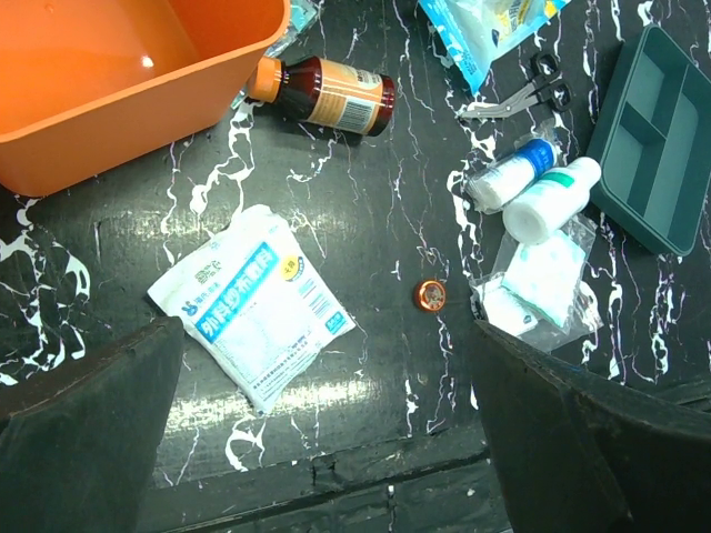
Say whether the arm needs to shift left or right to align with the blue packet seen at (484, 27).
Right.
distance from fingertips to the brown bottle?
0.220m.
Would the blue packet seen at (484, 27) remain out ahead of the end effector after it moves 0.2m forward? (yes/no)
Yes.
